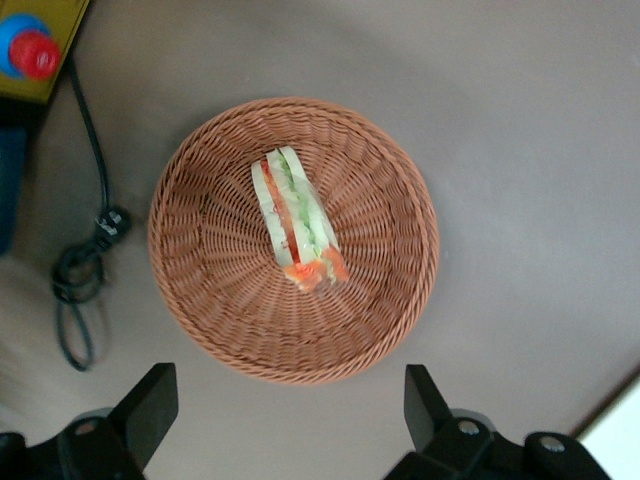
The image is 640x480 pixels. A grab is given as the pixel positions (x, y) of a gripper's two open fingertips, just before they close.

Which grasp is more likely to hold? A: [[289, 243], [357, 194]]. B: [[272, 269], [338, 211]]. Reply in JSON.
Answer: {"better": "B", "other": "finger_hits_object"}

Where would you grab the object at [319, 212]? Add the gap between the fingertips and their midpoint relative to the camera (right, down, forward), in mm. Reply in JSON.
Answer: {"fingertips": [[270, 252], [335, 217]], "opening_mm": 66, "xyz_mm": [-18, -8, 336]}

